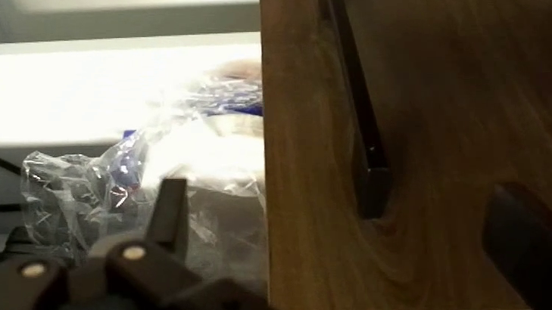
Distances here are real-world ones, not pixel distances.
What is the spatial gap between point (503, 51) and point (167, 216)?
12.24 inches

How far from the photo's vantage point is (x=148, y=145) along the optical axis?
1.229 ft

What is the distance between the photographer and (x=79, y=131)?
49.0cm

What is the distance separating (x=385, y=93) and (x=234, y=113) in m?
0.100

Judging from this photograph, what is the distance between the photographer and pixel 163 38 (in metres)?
0.446

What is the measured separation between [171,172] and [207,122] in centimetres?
4.2

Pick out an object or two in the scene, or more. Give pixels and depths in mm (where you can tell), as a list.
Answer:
- black handle (355, 82): 300 mm
- clear plastic bag (136, 177)

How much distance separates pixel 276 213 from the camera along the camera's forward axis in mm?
274

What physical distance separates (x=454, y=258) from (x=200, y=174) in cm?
17.1

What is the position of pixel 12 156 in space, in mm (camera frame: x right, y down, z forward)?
(-249, 1, 508)

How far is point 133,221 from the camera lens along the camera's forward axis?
0.378 m

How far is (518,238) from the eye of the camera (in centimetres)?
14.8

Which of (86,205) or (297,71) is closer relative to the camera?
(297,71)

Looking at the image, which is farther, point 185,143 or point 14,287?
point 185,143

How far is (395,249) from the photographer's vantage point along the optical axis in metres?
0.261

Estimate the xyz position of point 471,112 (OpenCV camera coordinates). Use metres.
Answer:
(0.112, -0.025, 0.330)

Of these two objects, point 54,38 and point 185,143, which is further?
point 54,38

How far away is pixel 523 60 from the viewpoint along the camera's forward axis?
368 millimetres
